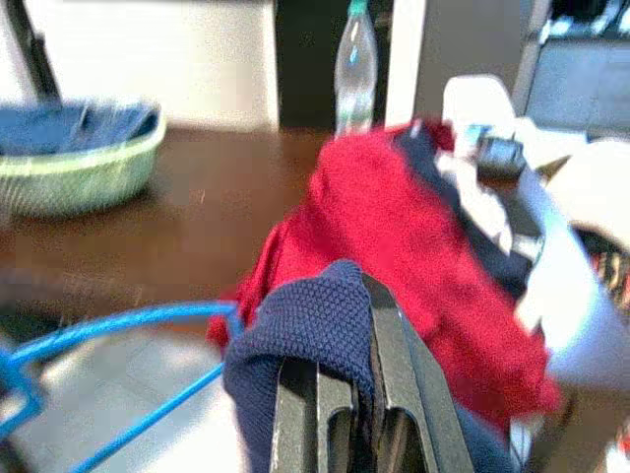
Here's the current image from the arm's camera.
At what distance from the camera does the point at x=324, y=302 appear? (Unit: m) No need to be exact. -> 0.08 metres
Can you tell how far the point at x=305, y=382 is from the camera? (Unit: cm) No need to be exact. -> 7 centimetres
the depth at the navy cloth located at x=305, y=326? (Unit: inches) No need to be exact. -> 3 inches
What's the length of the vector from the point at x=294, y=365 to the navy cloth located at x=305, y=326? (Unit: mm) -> 7 millimetres
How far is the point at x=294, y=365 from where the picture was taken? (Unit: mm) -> 71 millimetres
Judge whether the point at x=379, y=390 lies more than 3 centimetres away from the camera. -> Yes
